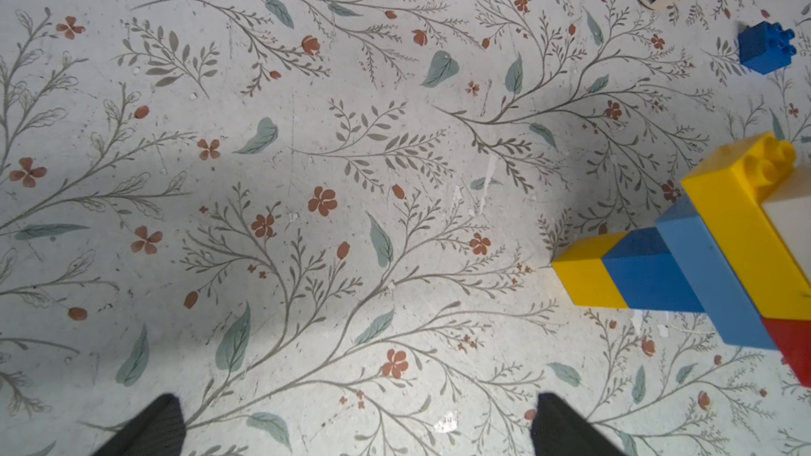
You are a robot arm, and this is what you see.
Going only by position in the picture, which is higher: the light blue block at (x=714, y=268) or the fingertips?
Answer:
the light blue block at (x=714, y=268)
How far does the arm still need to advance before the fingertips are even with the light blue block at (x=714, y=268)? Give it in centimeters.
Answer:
6.9
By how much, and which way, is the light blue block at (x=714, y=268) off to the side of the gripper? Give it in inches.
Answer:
right: 6.2
